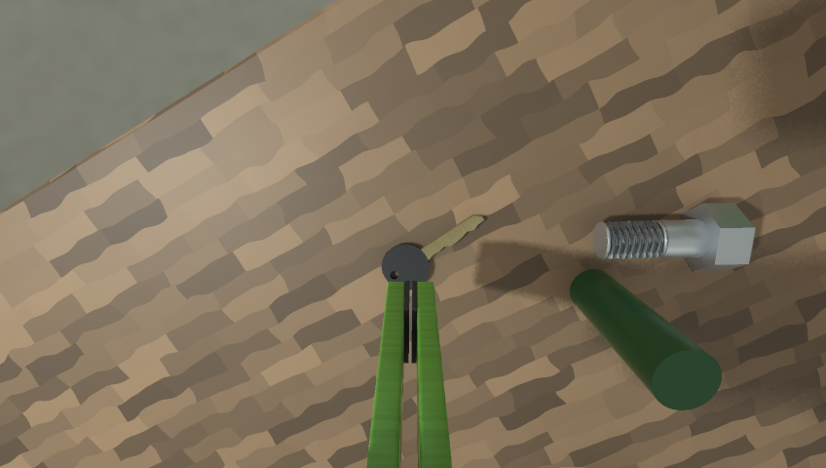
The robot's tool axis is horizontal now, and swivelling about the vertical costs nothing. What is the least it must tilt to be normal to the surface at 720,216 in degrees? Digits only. 30
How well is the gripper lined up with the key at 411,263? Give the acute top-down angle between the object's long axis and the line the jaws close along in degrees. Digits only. 35
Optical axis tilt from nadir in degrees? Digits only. 14
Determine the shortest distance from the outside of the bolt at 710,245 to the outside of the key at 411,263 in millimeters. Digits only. 46
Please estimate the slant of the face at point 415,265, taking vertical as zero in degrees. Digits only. 90
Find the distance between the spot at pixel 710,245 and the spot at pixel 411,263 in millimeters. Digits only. 119
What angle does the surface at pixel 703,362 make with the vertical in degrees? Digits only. 90
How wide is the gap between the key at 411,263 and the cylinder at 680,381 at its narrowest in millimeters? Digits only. 50
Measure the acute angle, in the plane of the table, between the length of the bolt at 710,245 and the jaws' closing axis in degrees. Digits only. 2
